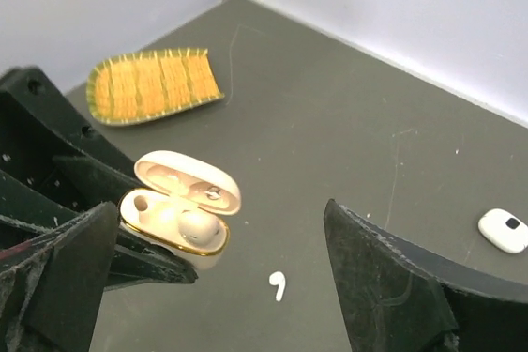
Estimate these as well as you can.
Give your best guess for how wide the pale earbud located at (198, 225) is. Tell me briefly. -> About 1.8 centimeters, judging by the image.
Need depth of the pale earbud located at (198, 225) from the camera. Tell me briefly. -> 16.2 centimeters or so.
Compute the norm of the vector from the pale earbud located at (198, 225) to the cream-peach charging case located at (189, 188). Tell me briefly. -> 2.1 centimeters
